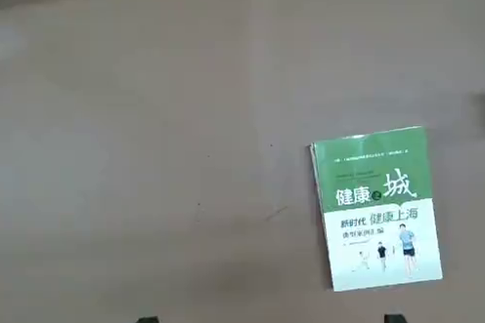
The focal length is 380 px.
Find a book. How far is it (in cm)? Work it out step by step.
Pixel: (372, 178)
Opposite edges: (367, 134), (386, 285)
Apparent span = sqrt((386 - 367)^2 + (285 - 134)^2) = 152 px
Real span: about 24.1 cm
Depth = focal length * real span / apparent span = 380 * 24.1 / 152 = 60.2 cm
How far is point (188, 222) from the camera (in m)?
0.64
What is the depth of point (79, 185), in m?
0.63
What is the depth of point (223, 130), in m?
0.63
